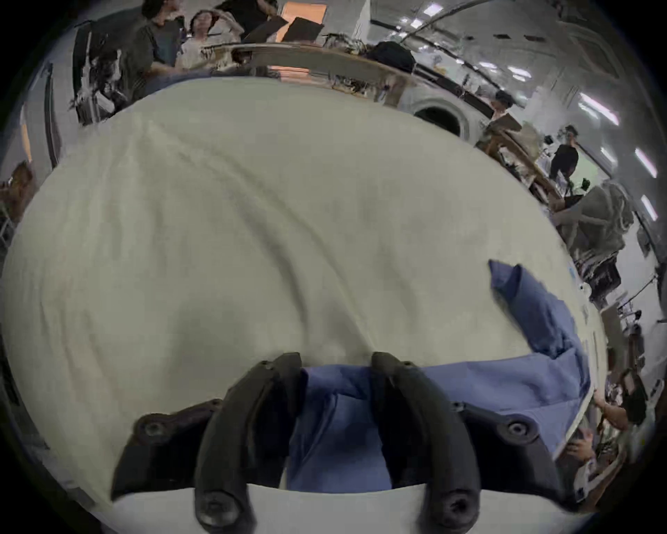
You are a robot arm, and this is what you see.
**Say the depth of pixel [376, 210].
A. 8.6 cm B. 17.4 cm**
B.

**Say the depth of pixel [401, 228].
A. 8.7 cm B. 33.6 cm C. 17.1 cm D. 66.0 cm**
C.

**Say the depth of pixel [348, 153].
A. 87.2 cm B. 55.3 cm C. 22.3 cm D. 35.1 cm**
C.

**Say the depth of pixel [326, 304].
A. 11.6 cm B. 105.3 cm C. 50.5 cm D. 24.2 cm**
A.

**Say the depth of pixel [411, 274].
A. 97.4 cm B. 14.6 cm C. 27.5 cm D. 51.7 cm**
B.

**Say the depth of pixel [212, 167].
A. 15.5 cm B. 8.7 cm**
A.

